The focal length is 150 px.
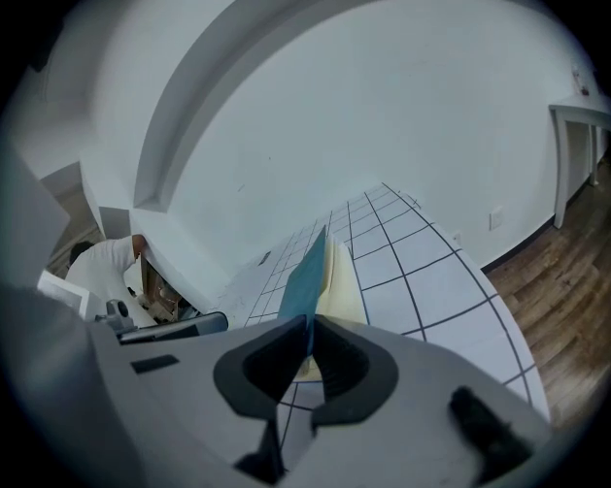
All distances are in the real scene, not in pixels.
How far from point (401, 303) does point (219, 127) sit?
0.72m

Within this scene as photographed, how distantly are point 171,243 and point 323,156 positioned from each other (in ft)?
3.10

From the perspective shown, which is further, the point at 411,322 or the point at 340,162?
the point at 340,162

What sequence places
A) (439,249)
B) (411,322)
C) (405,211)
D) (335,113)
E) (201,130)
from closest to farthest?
(411,322), (439,249), (405,211), (335,113), (201,130)

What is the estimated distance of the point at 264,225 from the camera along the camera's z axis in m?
0.63

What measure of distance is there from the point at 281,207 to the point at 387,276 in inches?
18.84

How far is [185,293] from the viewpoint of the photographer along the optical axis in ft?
2.79

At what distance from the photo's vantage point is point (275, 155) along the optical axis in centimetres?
45.8

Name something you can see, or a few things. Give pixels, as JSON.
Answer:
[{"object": "cream pages", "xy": [339, 282]}]

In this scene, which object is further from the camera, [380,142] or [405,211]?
[380,142]

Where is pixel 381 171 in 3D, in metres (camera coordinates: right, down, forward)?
(0.245, -0.237, 0.415)

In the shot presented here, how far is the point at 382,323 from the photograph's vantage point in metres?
0.13

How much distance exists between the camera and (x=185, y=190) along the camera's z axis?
609 millimetres

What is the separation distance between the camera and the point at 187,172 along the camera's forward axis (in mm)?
548

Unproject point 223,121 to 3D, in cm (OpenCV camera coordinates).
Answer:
(-30.3, -45.1, 40.8)

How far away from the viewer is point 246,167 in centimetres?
49.9

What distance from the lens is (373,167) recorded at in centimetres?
41.5

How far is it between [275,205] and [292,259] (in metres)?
0.27
